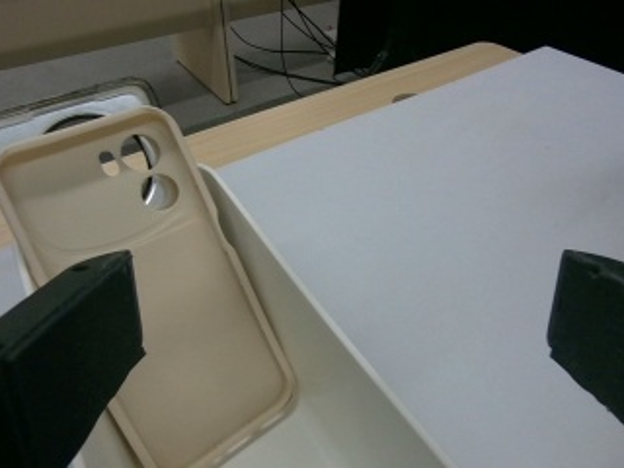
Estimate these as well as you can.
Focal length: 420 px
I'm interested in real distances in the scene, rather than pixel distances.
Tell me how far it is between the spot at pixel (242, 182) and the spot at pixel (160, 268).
Approximately 17.5 cm.
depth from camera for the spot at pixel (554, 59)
Close to 56.8 cm.
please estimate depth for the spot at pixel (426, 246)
The camera is 31.8 cm from the spot at pixel (426, 246).
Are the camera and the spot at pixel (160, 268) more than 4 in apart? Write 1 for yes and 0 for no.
1
